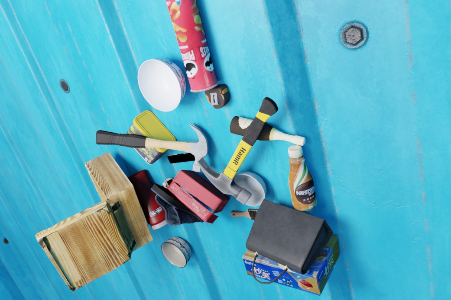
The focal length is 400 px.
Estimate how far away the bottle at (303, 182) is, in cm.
96.5
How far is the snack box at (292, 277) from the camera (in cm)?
104.7
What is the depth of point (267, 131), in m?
0.944
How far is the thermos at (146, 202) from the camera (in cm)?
139.0
